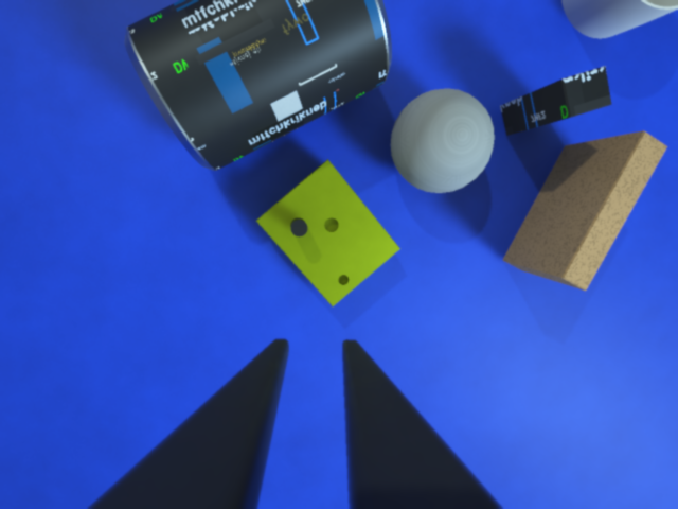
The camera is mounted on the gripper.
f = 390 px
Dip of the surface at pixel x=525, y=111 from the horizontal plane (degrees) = 90
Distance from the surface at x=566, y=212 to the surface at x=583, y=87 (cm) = 7.0
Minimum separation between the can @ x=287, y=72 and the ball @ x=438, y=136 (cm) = 1.8
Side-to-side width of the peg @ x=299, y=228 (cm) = 0.9
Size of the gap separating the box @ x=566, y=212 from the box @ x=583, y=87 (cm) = 2.3
